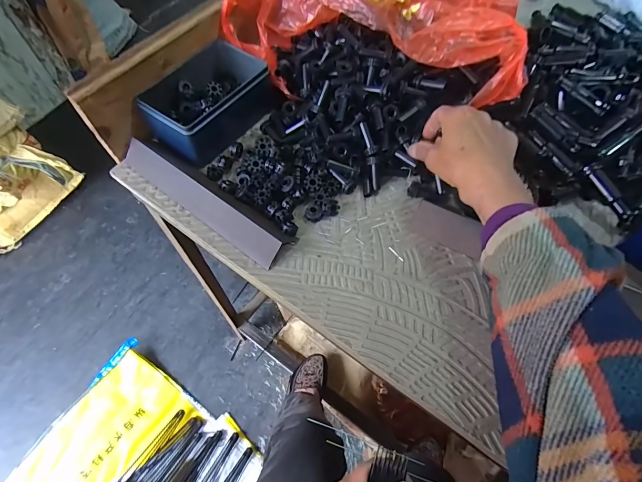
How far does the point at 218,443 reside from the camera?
3.135ft

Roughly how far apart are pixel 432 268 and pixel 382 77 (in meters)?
0.234

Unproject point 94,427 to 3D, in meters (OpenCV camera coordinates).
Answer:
(-0.690, 0.567, 0.986)

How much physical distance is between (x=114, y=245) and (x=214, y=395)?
75.0 cm

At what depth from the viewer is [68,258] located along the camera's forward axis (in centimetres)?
135.5

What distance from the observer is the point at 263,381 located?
1060mm

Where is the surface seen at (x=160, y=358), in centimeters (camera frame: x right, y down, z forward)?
(-52.4, 38.2, 108.0)

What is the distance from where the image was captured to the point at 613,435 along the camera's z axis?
0.197 metres

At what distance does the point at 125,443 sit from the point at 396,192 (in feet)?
3.511

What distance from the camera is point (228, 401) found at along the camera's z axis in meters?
1.025

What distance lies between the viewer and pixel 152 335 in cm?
112.7

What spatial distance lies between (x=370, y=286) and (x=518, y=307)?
0.134 meters

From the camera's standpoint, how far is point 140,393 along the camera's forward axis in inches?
40.66

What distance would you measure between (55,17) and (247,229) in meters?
1.895

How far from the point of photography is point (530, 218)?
0.905ft

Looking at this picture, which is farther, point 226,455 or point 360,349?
point 226,455

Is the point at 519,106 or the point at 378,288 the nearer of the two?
the point at 378,288

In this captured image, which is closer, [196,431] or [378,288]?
[378,288]

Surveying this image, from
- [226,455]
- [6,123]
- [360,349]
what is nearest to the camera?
[360,349]

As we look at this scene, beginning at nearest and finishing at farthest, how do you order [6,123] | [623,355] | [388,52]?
[623,355], [388,52], [6,123]

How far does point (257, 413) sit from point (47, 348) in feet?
2.504

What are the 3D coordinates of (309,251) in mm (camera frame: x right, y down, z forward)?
(-13, 12, 373)

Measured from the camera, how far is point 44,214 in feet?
4.555
